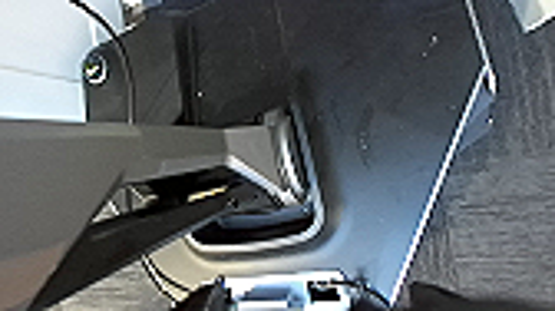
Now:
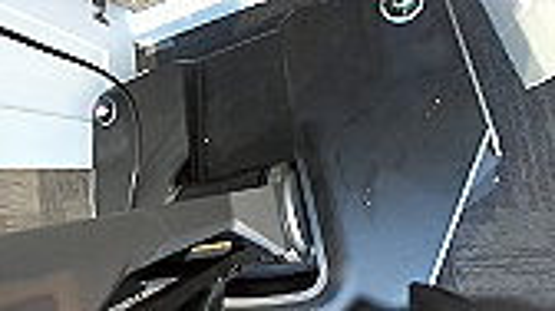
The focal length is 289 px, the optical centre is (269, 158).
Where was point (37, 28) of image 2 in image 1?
out of view
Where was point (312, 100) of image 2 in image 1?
[306, 46]
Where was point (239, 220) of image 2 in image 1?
[235, 157]
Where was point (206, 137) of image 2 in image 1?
[199, 91]
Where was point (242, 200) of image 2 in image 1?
[237, 137]
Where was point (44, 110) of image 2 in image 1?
[32, 69]
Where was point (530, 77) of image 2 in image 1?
[530, 18]
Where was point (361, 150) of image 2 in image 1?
[356, 94]
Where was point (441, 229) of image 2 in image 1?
[434, 167]
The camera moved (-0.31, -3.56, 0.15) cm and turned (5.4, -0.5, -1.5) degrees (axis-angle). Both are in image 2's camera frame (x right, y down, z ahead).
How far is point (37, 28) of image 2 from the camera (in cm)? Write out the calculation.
In image 1: out of view, so can't triangulate
Estimated depth: about 58.0 cm
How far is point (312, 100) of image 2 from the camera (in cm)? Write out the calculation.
In image 1: (306, 46)
Lens distortion: small
Without the rotation = (306, 46) rotated by (-5.4, 0.5, 1.5) degrees = (310, 77)
Parallax in y = 77 - 100 = -23 px
Pixels from centre = 77 - 158 = -81 px
Depth = (focal length * move down - pixels from centre * move ahead) / parallax = (289 * (-3.56) - (-81) * 0.15) / (-23) = (-1028.84 - (-12.15)) / (-23) = -1016.69 / (-23) = 44.2 cm
